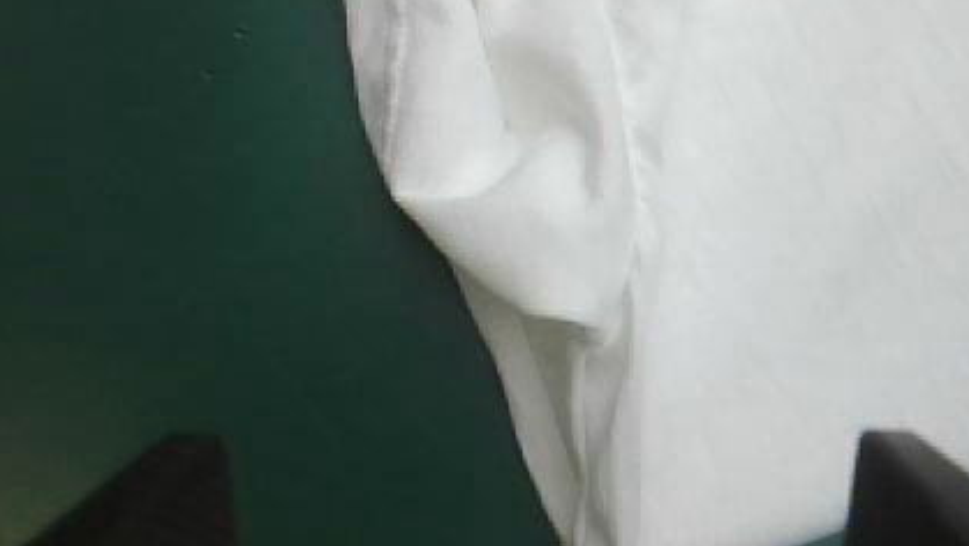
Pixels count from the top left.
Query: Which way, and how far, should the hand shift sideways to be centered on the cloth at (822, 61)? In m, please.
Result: Looks like 0.076 m right.
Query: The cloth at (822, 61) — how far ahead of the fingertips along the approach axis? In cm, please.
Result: Around 19.8 cm to go.
